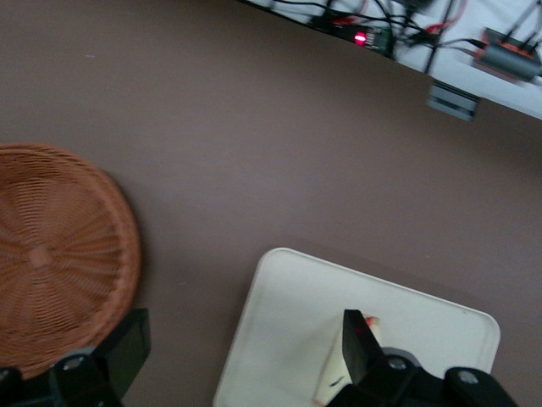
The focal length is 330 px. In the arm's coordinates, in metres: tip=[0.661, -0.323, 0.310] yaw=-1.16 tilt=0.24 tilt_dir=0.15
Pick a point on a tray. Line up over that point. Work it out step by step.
Tray: pixel (289, 314)
Where the gripper would land: (250, 259)
Gap right in the image ≈ 0.054 m
Gap up in the image ≈ -0.078 m
Image right, in the arm's axes = (cos(yaw), sin(yaw)) = (cos(-1.16), sin(-1.16)) = (0.399, -0.917)
Image up, in the arm's axes = (-sin(yaw), cos(yaw)) = (0.917, 0.399)
Move = gap right * image right + gap up * image up = 0.054 * (0.399, -0.917) + (-0.078) * (0.917, 0.399) = (-0.050, -0.081) m
Target = tip + move = (0.661, -0.323) + (-0.050, -0.081) = (0.611, -0.404) m
Distance to move = sqrt((-0.050)^2 + (-0.081)^2) = 0.095 m
Lined up before moving (within 0.02 m)? 0.095 >= 0.02, so no
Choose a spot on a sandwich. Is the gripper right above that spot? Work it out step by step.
Sandwich: pixel (332, 378)
Where the gripper would land: (250, 259)
Gap right in the image ≈ 0.112 m
Gap up in the image ≈ -0.167 m
Image right, in the arm's axes = (cos(yaw), sin(yaw)) = (cos(-1.16), sin(-1.16)) = (0.399, -0.917)
Image up, in the arm's axes = (-sin(yaw), cos(yaw)) = (0.917, 0.399)
Move = gap right * image right + gap up * image up = 0.112 * (0.399, -0.917) + (-0.167) * (0.917, 0.399) = (-0.108, -0.169) m
Target = tip + move = (0.661, -0.323) + (-0.108, -0.169) = (0.553, -0.492) m
Distance to move = sqrt((-0.108)^2 + (-0.169)^2) = 0.201 m
Lined up (within 0.02 m)? 0.201 >= 0.02, so no
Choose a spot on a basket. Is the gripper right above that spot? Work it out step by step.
Basket: pixel (50, 255)
Where the gripper would land: (250, 259)
Gap right in the image ≈ -0.275 m
Gap up in the image ≈ 0.012 m
Image right, in the arm's axes = (cos(yaw), sin(yaw)) = (cos(-1.16), sin(-1.16)) = (0.399, -0.917)
Image up, in the arm's axes = (-sin(yaw), cos(yaw)) = (0.917, 0.399)
Move = gap right * image right + gap up * image up = -0.275 * (0.399, -0.917) + 0.012 * (0.917, 0.399) = (-0.099, 0.257) m
Target = tip + move = (0.661, -0.323) + (-0.099, 0.257) = (0.562, -0.066) m
Distance to move = sqrt((-0.099)^2 + 0.257^2) = 0.275 m
Lined up (within 0.02 m)? 0.275 >= 0.02, so no
